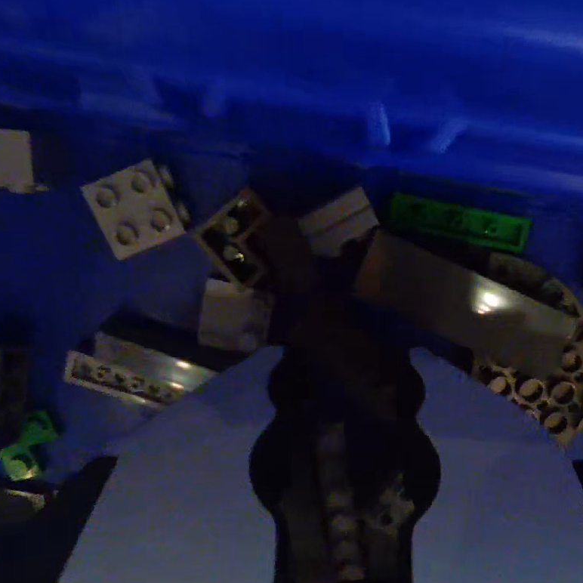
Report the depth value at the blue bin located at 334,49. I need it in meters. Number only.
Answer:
0.049
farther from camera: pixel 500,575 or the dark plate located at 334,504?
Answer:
dark plate located at 334,504
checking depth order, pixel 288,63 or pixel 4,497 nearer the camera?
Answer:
pixel 288,63
